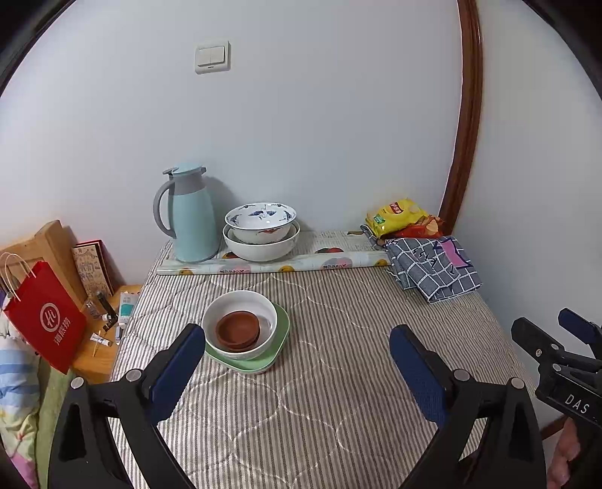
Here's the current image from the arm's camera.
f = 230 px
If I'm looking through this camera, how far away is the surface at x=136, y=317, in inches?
Its depth is about 16.0 in.
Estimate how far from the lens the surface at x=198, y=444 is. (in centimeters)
Looks like 23.4 cm.
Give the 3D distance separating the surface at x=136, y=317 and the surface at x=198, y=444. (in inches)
That's roughly 12.0 in.
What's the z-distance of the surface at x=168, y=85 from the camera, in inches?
Roughly 15.3 in from the viewpoint.
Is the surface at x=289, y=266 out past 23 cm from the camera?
Yes
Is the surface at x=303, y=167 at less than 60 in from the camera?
Yes
